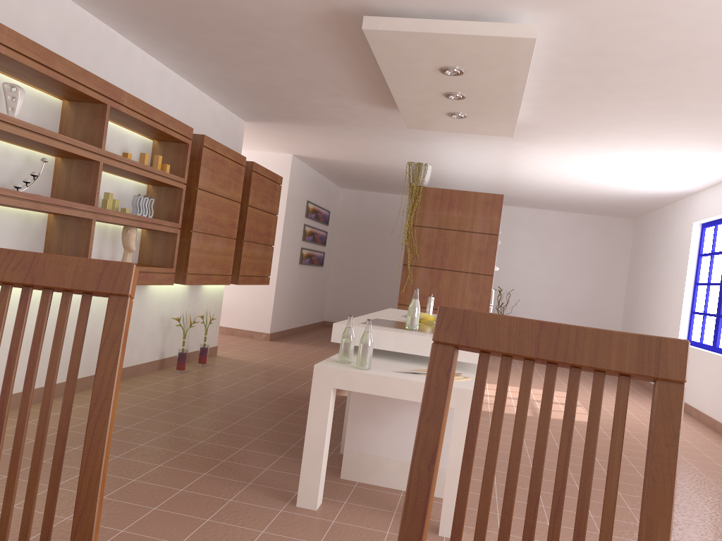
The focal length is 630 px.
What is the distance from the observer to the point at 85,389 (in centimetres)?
442

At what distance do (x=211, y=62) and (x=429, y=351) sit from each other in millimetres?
2874

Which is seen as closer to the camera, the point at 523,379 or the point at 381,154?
the point at 523,379

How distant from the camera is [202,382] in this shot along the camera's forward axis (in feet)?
17.0

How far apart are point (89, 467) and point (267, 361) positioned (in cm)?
574

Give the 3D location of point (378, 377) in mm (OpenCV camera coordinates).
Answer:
(79, 471, 2760)

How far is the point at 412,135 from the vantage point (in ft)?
20.6

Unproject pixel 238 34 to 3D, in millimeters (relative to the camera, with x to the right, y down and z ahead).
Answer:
(-785, -1517, 4010)

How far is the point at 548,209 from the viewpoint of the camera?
10504mm

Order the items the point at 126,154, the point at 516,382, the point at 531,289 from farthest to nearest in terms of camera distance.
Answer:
the point at 531,289 → the point at 516,382 → the point at 126,154

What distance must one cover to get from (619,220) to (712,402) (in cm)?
481

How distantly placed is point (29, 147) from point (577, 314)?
898 centimetres

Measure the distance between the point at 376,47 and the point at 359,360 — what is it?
5.95 feet

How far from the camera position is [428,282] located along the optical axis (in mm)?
6217

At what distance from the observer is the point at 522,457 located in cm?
413

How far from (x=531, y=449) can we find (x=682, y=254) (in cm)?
449

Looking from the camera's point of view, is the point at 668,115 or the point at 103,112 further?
the point at 668,115

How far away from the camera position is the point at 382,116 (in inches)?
223

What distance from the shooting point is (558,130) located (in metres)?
5.37

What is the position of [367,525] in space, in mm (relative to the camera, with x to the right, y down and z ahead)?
(29, 1106, 2705)

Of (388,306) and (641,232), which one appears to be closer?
(641,232)

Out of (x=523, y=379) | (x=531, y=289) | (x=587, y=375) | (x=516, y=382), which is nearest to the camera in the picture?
(x=523, y=379)

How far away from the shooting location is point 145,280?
4.34m
